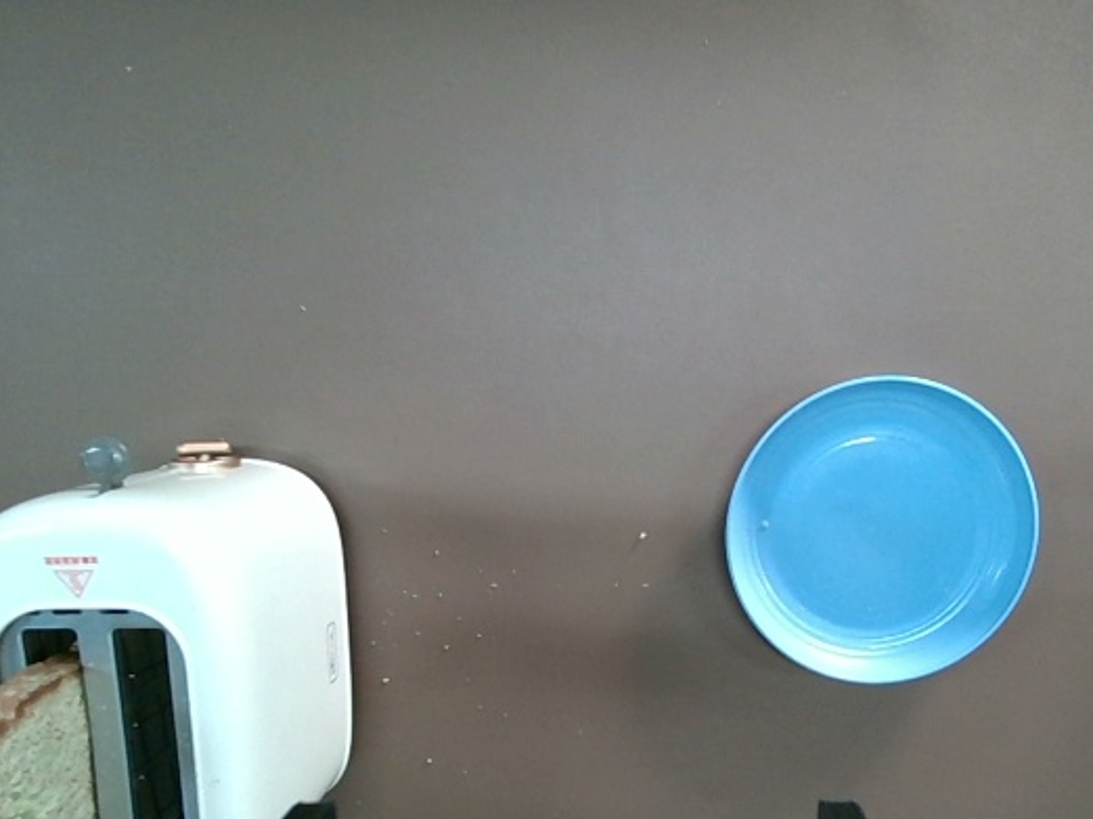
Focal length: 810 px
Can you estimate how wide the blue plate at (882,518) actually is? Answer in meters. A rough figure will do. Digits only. 0.20
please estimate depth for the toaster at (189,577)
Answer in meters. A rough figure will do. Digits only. 0.37
